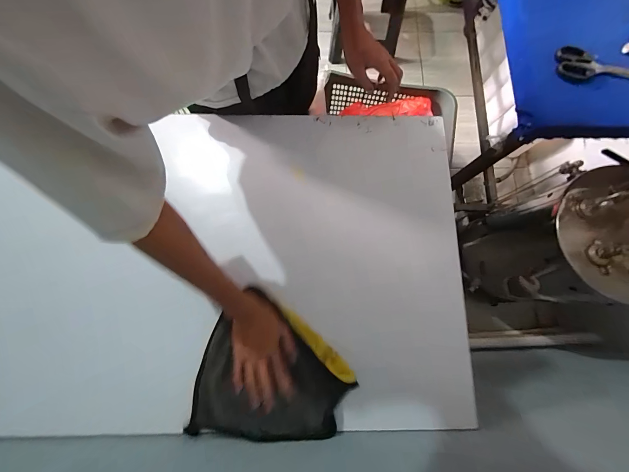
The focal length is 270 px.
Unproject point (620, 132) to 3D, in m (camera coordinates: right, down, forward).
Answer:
(0.635, -0.215, 0.556)

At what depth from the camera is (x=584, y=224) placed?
2.103 ft

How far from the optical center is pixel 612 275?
626 millimetres

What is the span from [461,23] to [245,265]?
1719mm

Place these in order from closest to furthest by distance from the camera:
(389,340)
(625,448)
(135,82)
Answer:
(135,82) → (389,340) → (625,448)

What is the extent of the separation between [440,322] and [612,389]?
118.6 cm

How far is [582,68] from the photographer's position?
507 millimetres

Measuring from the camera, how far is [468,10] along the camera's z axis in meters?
1.341

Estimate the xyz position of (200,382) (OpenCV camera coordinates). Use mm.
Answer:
(-191, 246, 449)

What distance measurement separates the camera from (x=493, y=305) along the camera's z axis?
1195mm

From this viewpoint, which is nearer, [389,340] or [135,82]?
[135,82]

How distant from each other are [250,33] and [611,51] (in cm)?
73.1

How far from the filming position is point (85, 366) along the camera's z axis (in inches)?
26.83

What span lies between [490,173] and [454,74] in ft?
2.249

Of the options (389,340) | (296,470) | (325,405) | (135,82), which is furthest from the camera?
(296,470)

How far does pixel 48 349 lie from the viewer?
611 millimetres

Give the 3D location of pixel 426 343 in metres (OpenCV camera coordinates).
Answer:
(0.209, 0.201, 0.502)

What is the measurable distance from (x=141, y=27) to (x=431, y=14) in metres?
1.835

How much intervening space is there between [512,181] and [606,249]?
848 millimetres

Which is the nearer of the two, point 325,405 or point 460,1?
point 325,405

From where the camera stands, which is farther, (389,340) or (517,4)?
(517,4)

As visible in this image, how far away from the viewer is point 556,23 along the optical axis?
0.579 metres

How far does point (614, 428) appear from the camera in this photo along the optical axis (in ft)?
3.427
